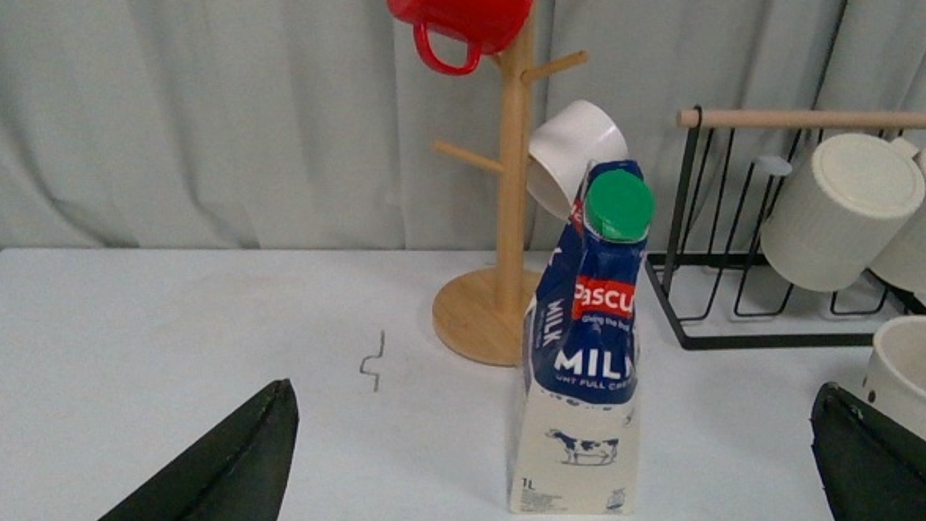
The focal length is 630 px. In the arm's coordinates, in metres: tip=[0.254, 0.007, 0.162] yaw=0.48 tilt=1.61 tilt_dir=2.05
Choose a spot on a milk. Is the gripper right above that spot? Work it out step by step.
Milk: at (582, 346)
Going straight down, the gripper lands: below the picture
Error right in the picture ~ 0.043 m
Error up in the picture ~ 0.171 m
Picture right, in the arm's axes = (cos(yaw), sin(yaw)) = (cos(0.48), sin(0.48)) = (0.887, 0.462)
Picture up, in the arm's axes = (-sin(yaw), cos(yaw)) = (-0.462, 0.887)
Move = error right * picture right + error up * picture up = 0.043 * (0.887, 0.462) + 0.171 * (-0.462, 0.887) = (-0.041, 0.172) m
New position = tip + move = (0.254, 0.007) + (-0.041, 0.172) = (0.213, 0.179) m
Length of the move = sqrt((-0.041)**2 + 0.172**2) = 0.177 m
Lined up (within 0.02 m)? 0.177 >= 0.02, so no
